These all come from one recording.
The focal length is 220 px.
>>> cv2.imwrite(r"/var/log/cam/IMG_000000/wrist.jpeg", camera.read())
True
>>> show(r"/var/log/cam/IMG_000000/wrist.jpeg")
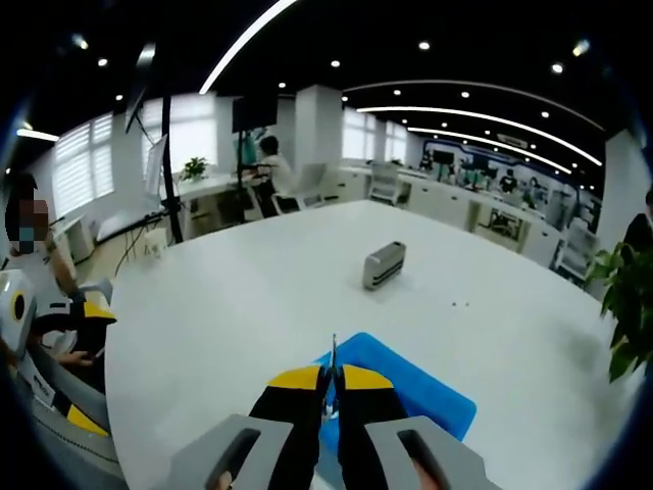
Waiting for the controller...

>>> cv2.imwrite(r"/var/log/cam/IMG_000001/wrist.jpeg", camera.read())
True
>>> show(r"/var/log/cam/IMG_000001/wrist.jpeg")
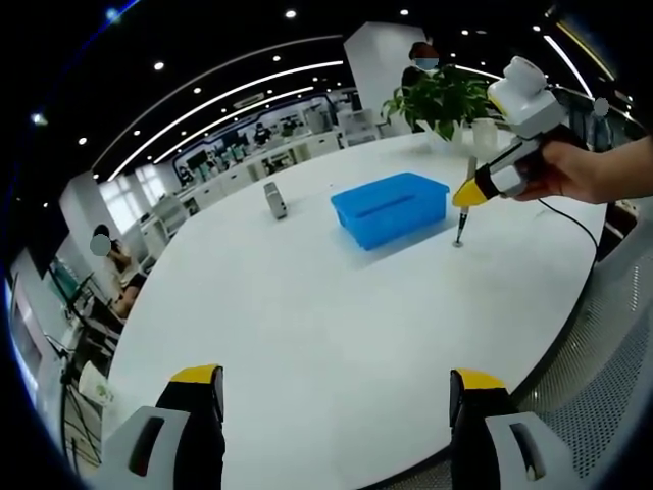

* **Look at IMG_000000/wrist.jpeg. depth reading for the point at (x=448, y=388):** 0.17 metres
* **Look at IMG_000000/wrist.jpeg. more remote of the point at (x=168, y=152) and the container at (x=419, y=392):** the point at (x=168, y=152)
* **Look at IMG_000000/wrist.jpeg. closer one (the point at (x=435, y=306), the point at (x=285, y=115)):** the point at (x=435, y=306)
